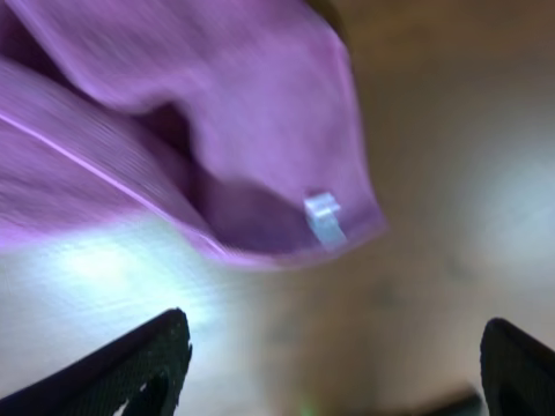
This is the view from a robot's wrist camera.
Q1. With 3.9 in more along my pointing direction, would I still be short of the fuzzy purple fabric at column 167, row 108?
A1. Yes

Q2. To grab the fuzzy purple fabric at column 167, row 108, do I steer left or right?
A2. left

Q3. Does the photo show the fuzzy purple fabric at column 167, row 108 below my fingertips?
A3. No

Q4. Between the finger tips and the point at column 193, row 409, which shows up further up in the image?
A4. The finger tips

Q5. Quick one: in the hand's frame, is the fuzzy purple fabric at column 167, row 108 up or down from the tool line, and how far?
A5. Up 1.4 in

